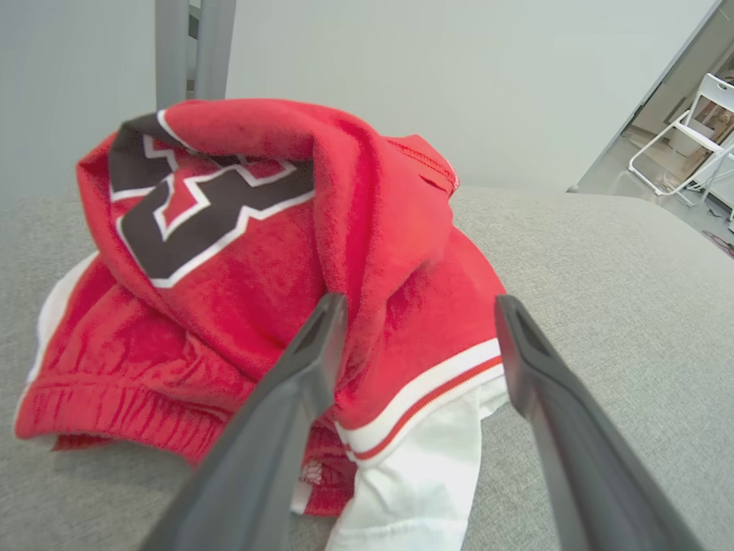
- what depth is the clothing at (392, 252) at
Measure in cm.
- 11.3 cm
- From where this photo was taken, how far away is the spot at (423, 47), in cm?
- 55.9 cm
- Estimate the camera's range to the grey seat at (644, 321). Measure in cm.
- 33.1 cm
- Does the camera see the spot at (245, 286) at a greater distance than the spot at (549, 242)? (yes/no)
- No
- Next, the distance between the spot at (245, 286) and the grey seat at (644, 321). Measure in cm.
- 37.0 cm
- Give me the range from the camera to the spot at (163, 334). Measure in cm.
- 12.9 cm
